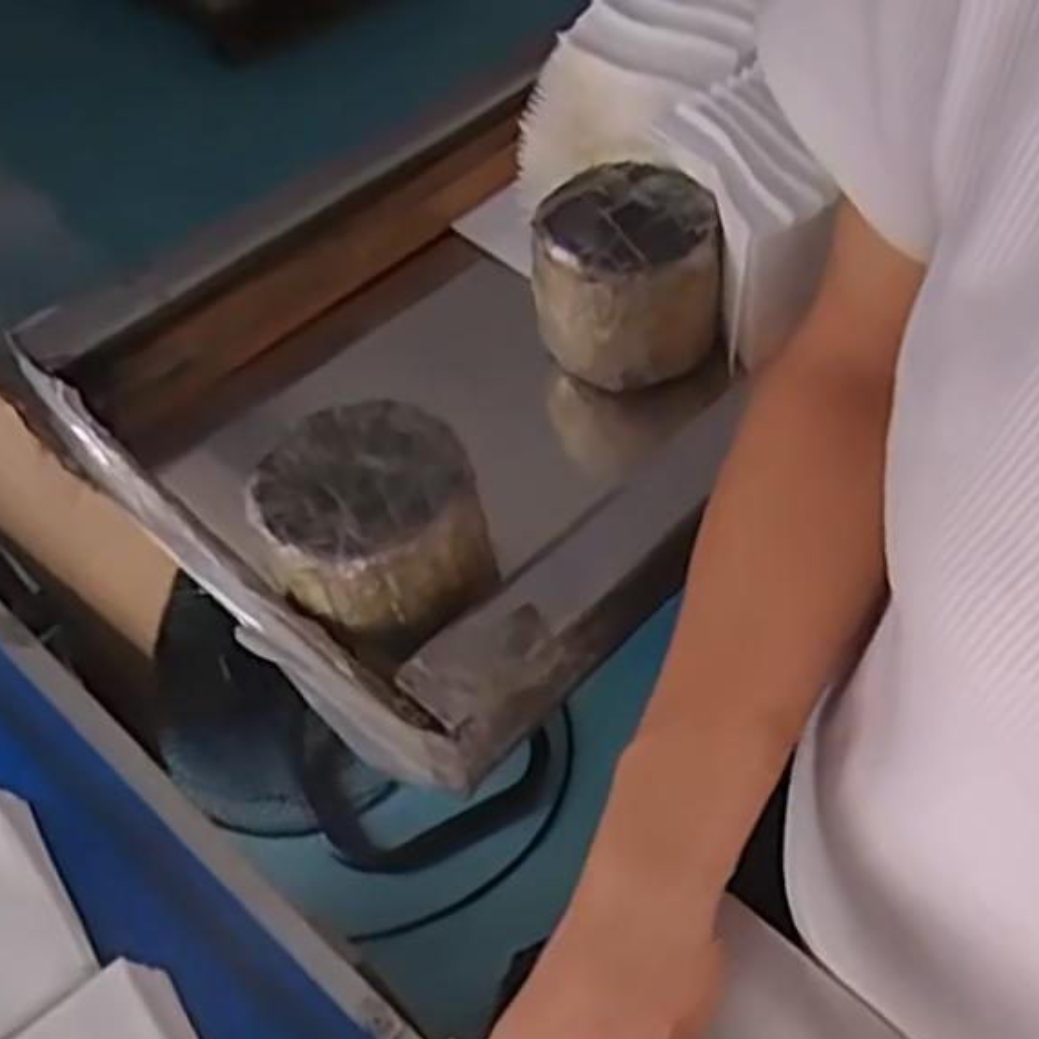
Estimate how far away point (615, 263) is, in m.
0.540
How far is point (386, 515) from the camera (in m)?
0.455
